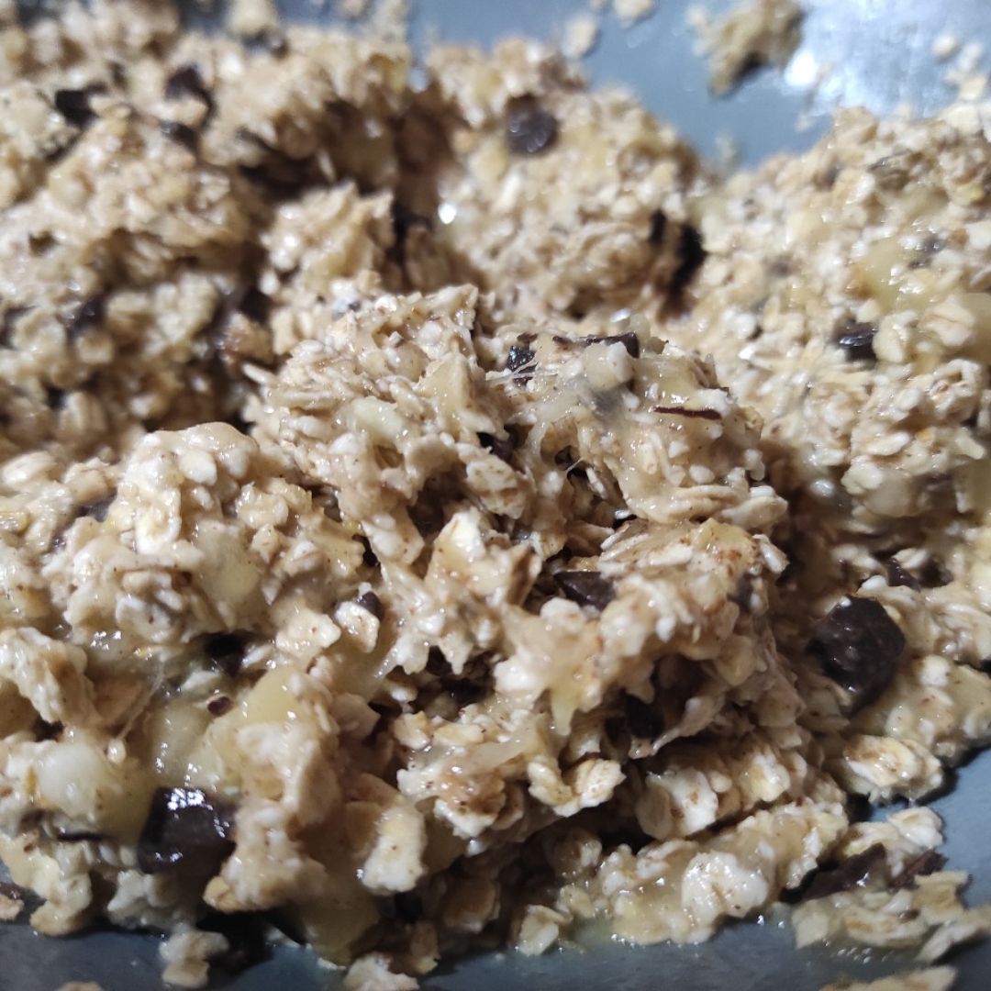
Question: Distance, the dark chocolate chip at 858,647 to point 357,796? Measure in cm.
Answer: Around 4.9 cm.

Question: When you look at this photo, can you tell me which of the two, point 357,796 or point 454,302, is positioned farther away from the camera that took it?
Answer: Point 454,302.

Question: Please give distance of point 459,597 from point 820,640. Measure in cm.
Answer: Around 3.8 cm.

Question: Could you estimate how far the dark chocolate chip at 858,647 is from the camera? Measure in cm.
Answer: Around 14.7 cm.

Question: Guess how far point 820,640 is from the lens. Measure in cm.
Answer: Around 15.0 cm.

Question: From this vantage point, how far off is point 459,597? Measure in cm.
Answer: Around 13.6 cm.

